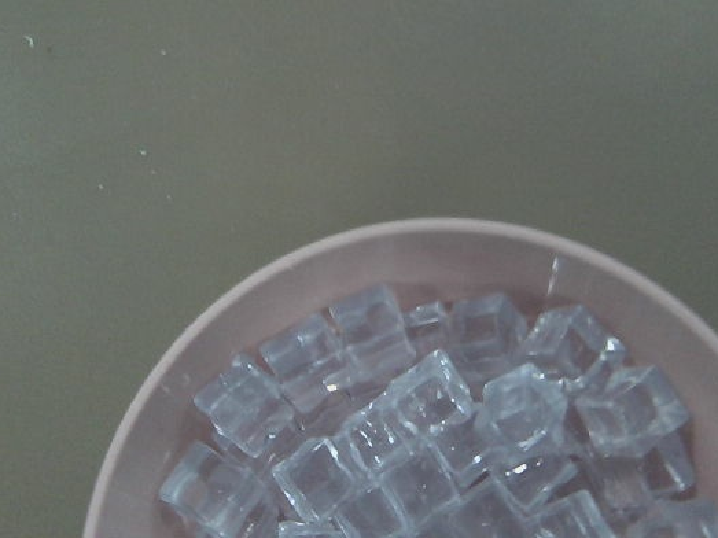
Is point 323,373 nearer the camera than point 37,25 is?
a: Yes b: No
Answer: a
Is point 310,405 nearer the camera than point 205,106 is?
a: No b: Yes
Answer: b
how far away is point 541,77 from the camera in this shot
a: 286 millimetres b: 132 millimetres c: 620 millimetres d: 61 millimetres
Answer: a
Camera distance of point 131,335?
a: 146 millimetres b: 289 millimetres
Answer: b
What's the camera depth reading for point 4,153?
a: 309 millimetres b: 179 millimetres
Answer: a
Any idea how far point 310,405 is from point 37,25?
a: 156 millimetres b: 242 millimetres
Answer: b
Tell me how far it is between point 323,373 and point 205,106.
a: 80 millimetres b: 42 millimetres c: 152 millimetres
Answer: c
